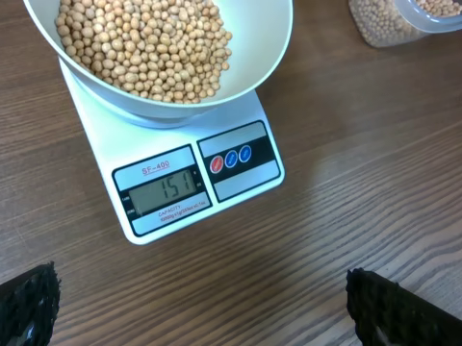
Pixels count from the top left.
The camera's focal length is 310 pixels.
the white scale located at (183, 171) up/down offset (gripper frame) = 3.9 cm down
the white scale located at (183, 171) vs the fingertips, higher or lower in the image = higher
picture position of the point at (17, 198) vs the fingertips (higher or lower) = higher
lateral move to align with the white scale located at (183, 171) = 2.2 cm left
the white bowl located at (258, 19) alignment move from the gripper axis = 3.7 cm right, 7.4 cm up
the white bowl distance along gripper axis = 19.6 cm
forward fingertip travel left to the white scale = 16.0 cm
